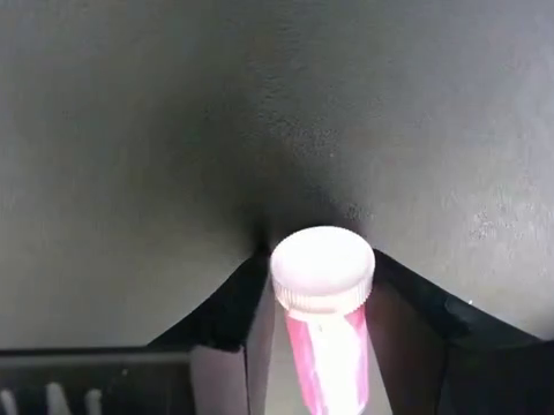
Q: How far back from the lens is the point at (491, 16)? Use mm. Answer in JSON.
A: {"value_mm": 82}
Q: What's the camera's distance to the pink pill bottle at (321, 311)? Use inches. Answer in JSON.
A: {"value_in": 3.3}
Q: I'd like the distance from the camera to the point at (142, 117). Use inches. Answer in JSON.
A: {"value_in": 3.3}
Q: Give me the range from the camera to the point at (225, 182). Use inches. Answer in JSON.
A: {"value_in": 3.7}
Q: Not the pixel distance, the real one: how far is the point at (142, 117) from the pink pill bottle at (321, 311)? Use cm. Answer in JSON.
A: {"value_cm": 5.9}
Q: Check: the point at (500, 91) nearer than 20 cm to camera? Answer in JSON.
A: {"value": true}
